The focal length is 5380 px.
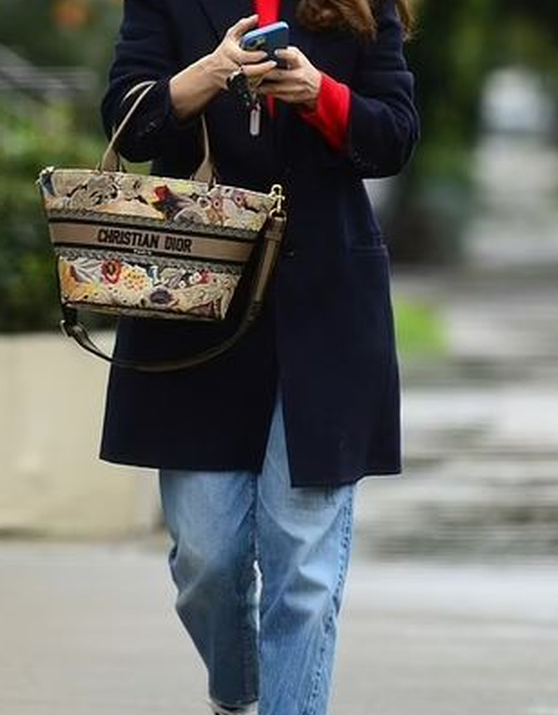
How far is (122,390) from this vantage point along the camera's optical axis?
10508mm

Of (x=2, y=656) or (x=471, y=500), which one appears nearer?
(x=2, y=656)

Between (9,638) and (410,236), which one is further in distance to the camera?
(410,236)

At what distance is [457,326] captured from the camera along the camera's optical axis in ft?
130

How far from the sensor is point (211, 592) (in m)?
10.5

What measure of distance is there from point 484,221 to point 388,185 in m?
18.6

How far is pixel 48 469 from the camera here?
770 inches

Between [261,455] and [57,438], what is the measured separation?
9165mm

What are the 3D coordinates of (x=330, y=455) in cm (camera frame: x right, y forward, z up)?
(10, 1026, -19)

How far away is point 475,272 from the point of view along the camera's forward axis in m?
55.4

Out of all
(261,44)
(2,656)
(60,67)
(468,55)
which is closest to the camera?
(261,44)

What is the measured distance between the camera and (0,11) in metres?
37.6

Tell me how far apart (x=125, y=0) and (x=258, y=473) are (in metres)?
0.97

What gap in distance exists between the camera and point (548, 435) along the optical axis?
86.5 feet

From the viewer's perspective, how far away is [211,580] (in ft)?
34.4

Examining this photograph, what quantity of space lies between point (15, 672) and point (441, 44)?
3971 centimetres

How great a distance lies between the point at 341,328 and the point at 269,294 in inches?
6.2

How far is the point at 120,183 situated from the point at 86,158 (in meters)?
10.6

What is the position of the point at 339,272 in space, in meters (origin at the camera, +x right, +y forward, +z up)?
(0.12, 10.40, 0.16)

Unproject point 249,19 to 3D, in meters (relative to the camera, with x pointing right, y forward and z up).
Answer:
(-0.05, 9.87, 0.62)

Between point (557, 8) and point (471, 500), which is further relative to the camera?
point (557, 8)

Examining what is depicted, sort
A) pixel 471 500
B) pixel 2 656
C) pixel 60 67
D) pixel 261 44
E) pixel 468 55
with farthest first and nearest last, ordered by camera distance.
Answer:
pixel 468 55, pixel 60 67, pixel 471 500, pixel 2 656, pixel 261 44

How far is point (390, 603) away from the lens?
1740 centimetres
